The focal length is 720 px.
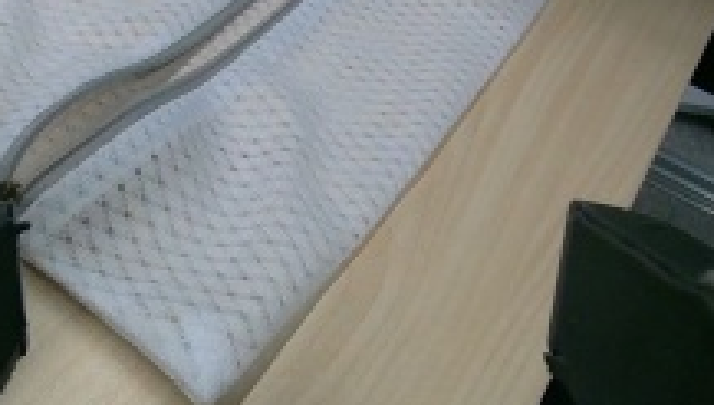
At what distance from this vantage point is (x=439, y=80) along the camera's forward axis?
0.278 metres

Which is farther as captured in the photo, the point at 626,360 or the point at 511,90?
the point at 511,90

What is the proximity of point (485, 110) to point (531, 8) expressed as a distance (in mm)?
74

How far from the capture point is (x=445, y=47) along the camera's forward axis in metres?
0.291

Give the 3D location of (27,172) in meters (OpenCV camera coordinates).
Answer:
(-0.100, -0.009, 0.205)

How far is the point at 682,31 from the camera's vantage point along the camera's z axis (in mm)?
337

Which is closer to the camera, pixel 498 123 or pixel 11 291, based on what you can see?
pixel 11 291

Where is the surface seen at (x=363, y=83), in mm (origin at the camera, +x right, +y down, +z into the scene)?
(1, -44, 267)

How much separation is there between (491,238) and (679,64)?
14.1cm

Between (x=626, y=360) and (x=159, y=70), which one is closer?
(x=626, y=360)

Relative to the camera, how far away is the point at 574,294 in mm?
95

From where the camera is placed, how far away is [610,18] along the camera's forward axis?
33.2cm

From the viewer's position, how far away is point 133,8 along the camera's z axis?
0.263 meters

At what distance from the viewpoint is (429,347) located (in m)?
0.206

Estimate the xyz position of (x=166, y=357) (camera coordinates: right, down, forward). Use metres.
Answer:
(-0.050, 0.040, 0.181)

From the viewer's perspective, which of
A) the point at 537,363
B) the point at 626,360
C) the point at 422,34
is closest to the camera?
the point at 626,360

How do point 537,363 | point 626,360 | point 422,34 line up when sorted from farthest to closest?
point 422,34, point 537,363, point 626,360

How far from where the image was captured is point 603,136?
28.1cm

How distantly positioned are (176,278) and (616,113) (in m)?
0.184

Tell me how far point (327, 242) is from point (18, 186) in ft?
0.310

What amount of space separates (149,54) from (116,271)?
3.65 inches

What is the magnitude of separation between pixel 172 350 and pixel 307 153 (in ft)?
0.278

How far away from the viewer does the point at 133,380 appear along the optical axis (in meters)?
0.178
